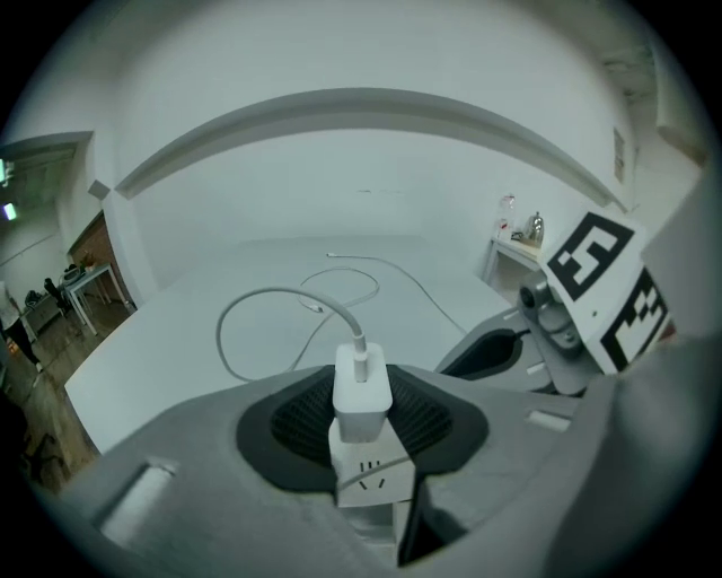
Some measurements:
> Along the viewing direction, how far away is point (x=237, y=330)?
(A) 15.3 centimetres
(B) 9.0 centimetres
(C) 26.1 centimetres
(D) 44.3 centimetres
C
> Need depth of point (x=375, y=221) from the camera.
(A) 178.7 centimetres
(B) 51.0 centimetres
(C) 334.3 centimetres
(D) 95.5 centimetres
D
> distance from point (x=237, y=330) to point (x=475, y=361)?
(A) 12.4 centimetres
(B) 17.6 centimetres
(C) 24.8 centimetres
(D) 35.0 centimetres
D
